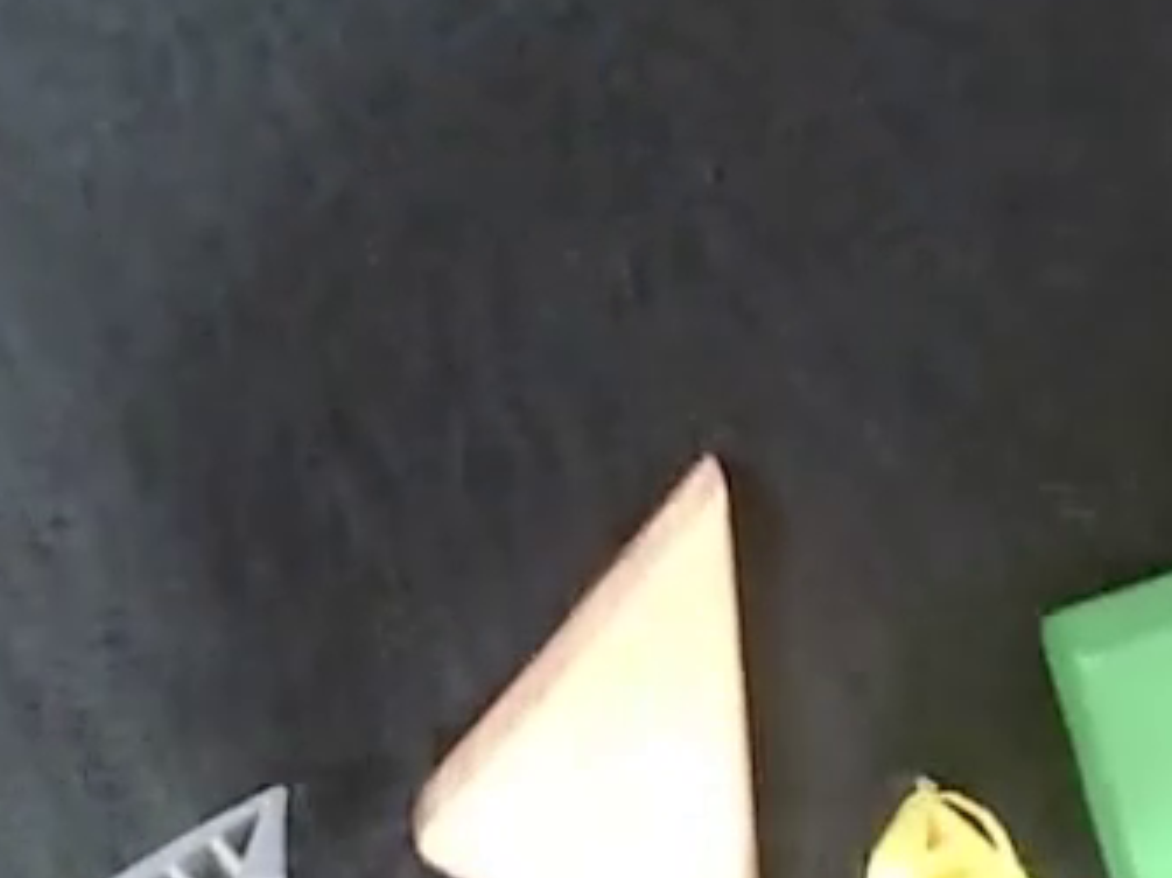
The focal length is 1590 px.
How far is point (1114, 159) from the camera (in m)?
0.100
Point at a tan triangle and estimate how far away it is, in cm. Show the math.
Position in the image: (627, 778)
Edge pixels: (421, 793), (752, 768)
Apparent span = √((752 - 421)² + (793 - 768)²) = 332 px
Real span ≈ 2.4 cm
Distance = focal length × real span / apparent span = 1590 × 2.4 / 332 = 11.5 cm
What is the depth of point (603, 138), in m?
0.101
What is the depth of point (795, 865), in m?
0.120
